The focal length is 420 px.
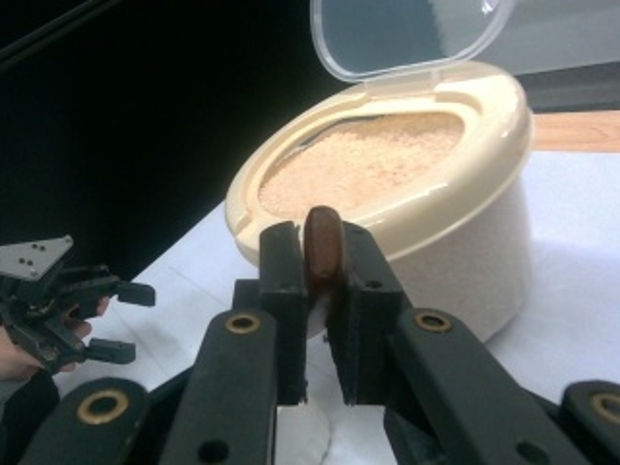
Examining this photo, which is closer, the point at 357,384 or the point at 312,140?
the point at 357,384

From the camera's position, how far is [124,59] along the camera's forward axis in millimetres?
1117

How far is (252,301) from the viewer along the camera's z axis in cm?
8.5

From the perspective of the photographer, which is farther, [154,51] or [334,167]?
[154,51]

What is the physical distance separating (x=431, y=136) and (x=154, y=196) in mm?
1124

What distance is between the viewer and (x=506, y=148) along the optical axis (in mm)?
216

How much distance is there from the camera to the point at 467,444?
5.0 centimetres

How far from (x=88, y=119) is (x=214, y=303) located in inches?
34.39

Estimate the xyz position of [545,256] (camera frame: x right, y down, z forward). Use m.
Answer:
(0.177, 0.018, 0.334)

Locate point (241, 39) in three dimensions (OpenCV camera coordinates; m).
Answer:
(-0.225, -0.624, 1.343)

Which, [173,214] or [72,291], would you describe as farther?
[173,214]

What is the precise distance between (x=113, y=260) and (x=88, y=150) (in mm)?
327

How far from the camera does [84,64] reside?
1.051 metres

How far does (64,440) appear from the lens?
48mm

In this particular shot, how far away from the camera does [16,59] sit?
951mm

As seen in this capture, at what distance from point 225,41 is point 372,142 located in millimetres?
1170

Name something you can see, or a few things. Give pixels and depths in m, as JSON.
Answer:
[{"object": "handle", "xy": [324, 243], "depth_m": 0.090}]

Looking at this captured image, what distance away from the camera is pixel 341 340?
0.086 metres
